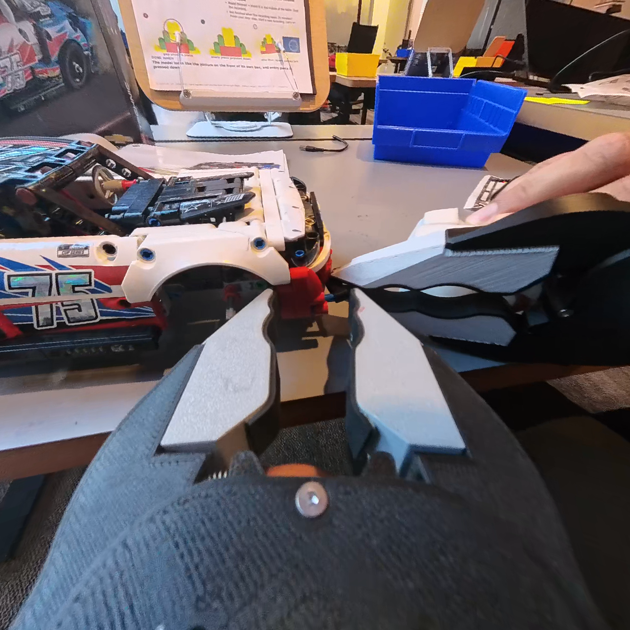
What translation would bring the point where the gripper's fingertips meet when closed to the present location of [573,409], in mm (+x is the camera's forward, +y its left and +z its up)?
(104, -250, -106)

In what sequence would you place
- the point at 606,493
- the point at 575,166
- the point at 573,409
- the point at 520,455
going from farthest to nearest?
the point at 573,409 → the point at 606,493 → the point at 575,166 → the point at 520,455

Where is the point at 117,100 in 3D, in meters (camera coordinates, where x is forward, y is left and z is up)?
(0.399, 0.297, 0.324)

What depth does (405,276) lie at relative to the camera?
0.135 metres

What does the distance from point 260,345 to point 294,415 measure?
0.070m

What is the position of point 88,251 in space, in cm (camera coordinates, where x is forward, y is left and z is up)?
(11.6, 9.9, 2.8)

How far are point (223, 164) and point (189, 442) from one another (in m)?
0.451

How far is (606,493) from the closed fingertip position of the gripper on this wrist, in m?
0.259

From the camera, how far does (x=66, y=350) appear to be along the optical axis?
126 mm

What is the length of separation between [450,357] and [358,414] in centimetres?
11.5

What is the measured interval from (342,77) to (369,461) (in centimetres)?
208.2

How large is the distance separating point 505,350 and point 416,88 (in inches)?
27.70

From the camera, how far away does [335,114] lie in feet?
10.267

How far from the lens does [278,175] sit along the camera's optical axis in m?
0.187

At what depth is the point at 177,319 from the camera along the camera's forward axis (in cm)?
17.8

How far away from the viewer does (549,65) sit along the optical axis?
2.081 ft

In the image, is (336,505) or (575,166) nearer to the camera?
(336,505)

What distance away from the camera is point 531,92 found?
0.575 meters

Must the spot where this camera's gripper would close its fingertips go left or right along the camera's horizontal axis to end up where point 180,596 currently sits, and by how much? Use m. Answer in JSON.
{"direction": "left", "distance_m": 0.020}

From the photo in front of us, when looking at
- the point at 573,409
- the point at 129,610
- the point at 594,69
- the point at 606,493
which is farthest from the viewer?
the point at 594,69

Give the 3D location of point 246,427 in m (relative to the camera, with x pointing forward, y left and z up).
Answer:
(0.067, 0.017, -0.028)

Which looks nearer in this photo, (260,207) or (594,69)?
(260,207)

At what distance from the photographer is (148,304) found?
0.127m

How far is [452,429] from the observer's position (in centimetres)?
6.6

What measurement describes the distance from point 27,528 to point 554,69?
1665mm

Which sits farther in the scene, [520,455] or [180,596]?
[520,455]

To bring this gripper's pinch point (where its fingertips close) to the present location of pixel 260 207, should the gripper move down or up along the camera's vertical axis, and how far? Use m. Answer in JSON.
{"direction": "up", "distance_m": 0.046}
